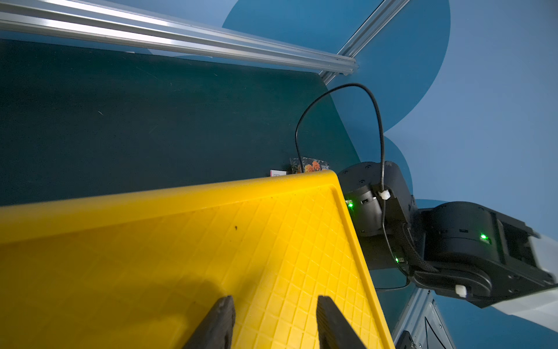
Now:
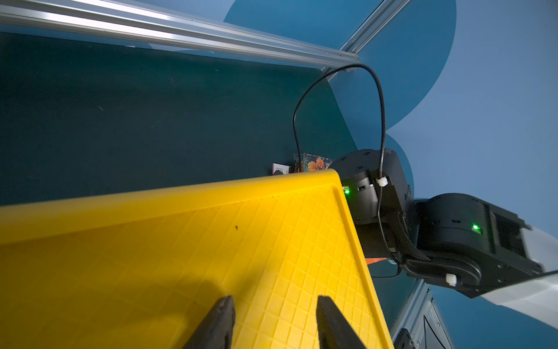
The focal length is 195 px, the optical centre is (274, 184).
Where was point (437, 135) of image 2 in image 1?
[435, 136]
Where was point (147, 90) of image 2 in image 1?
[146, 94]
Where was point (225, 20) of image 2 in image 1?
[223, 25]
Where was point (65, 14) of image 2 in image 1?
[66, 21]
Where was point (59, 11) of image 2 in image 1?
[60, 18]
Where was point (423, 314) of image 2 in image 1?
[424, 316]
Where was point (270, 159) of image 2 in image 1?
[268, 162]
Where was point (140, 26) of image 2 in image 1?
[140, 32]
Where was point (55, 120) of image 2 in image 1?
[55, 125]
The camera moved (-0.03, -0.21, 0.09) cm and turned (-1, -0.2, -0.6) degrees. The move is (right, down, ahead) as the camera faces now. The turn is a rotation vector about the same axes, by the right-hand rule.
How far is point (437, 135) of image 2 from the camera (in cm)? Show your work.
Match in image 1: (435, 136)
Lens distortion: small
With the camera's turn undone = (435, 136) rotated by (1, 0.2, 0.6) degrees = (437, 134)
Parallax in y = 134 - 135 = -1 px, too small to triangulate
Depth: about 50.5 cm
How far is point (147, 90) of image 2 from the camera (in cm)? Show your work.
Match in image 1: (146, 94)
Lens distortion: small, but non-square pixels can throw off triangulation
Depth: about 30.3 cm
